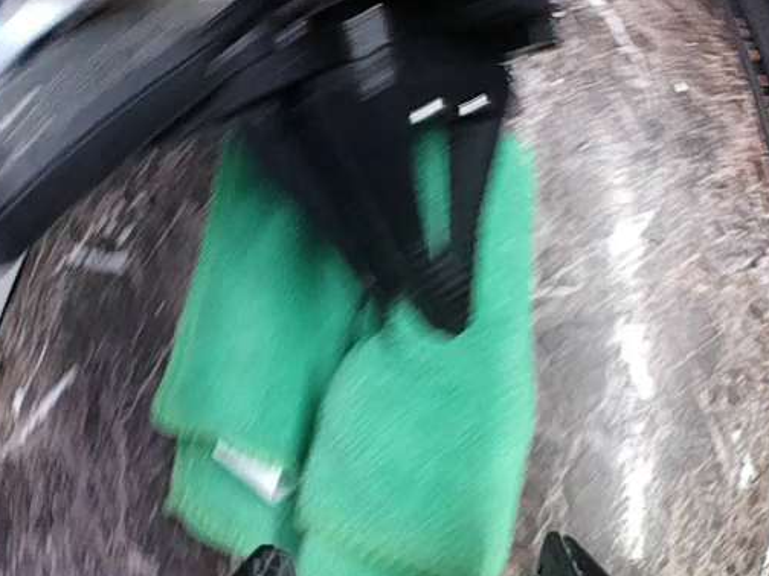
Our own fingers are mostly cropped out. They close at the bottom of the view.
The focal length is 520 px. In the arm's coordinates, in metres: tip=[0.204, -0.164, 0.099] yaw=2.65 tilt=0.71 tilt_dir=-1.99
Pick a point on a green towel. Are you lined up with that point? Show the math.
Green towel: at (398, 421)
Spot straight below the gripper: (425, 537)
Error right in the image ≈ -0.006 m
Error up in the image ≈ 0.031 m
Image right, in the arm's axes = (cos(yaw), sin(yaw)) = (cos(2.65), sin(2.65)) = (-0.882, 0.472)
Image up, in the arm's axes = (-sin(yaw), cos(yaw)) = (-0.472, -0.882)
Move = error right * image right + error up * image up = -0.006 * (-0.882, 0.472) + 0.031 * (-0.472, -0.882) = (-0.009, -0.030) m
Goal = tip + move = (0.204, -0.164) + (-0.009, -0.030) = (0.195, -0.194) m
Distance to move = sqrt((-0.009)^2 + (-0.030)^2) = 0.031 m
Lined up (within 0.02 m)? 0.031 >= 0.02, so no
